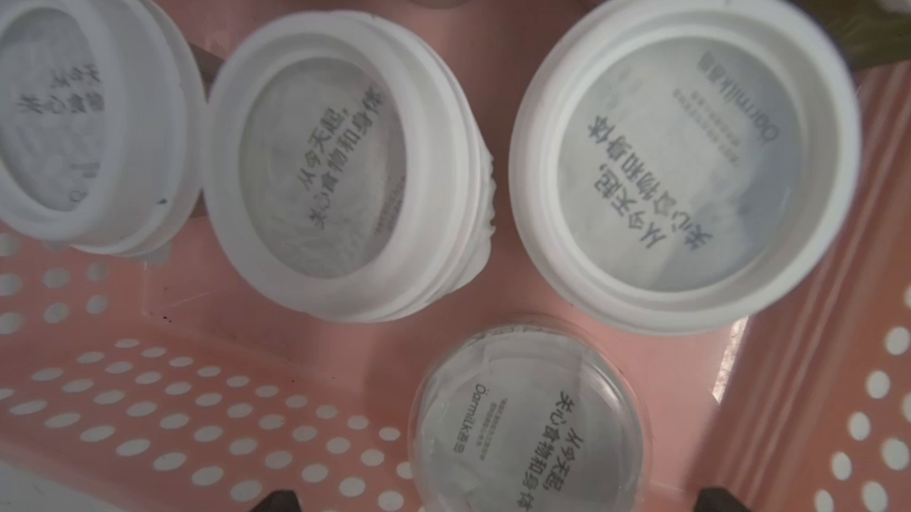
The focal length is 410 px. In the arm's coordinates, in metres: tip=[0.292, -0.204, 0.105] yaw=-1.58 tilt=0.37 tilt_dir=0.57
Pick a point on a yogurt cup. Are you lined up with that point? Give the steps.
Yogurt cup: at (688, 134)
Going straight down, the gripper lands at: (490, 427)
Gap right in the image: about 0.045 m
Gap up in the image: about 0.076 m
Image right, in the arm's axes = (cos(yaw), sin(yaw)) = (cos(-1.58), sin(-1.58)) = (-0.009, -1.000)
Image up, in the arm's axes = (-sin(yaw), cos(yaw)) = (1.000, -0.009)
Move = gap right * image right + gap up * image up = 0.045 * (-0.009, -1.000) + 0.076 * (1.000, -0.009) = (0.076, -0.046) m
Target = tip + move = (0.292, -0.204) + (0.076, -0.046) = (0.368, -0.250) m
Length of the move = sqrt(0.076^2 + (-0.046)^2) = 0.089 m
Lined up (within 0.02 m)? 0.089 >= 0.02, so no
